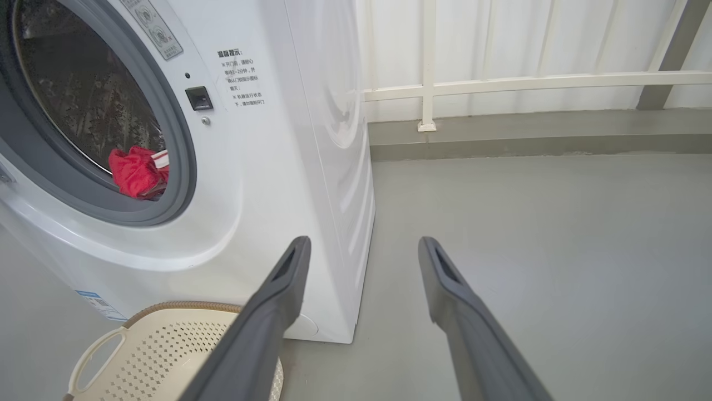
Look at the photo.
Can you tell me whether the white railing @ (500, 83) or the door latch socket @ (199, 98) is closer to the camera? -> The door latch socket
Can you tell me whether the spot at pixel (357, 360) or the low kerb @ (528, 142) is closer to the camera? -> The spot at pixel (357, 360)
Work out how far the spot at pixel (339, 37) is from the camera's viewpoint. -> Around 40.3 cm
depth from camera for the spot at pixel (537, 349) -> Around 47.2 cm
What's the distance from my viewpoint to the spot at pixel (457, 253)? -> Around 67.4 cm
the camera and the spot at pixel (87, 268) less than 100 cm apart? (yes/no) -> Yes
